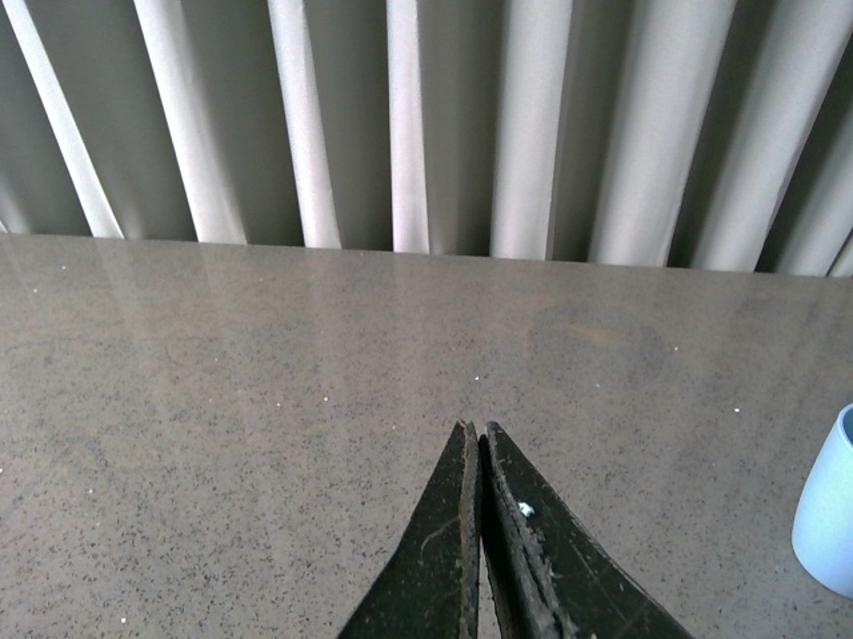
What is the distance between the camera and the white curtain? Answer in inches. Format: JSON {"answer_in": 22.6}
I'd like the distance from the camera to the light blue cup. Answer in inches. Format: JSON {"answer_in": 12.2}
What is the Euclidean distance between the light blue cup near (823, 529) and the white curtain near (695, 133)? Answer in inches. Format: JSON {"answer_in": 16.8}
